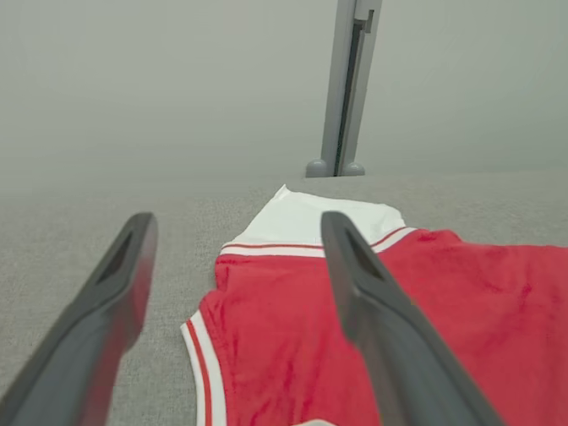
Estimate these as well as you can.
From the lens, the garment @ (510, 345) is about 26 centimeters away.
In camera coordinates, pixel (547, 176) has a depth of 50 centimeters.
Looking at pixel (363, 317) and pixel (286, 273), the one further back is pixel (286, 273).
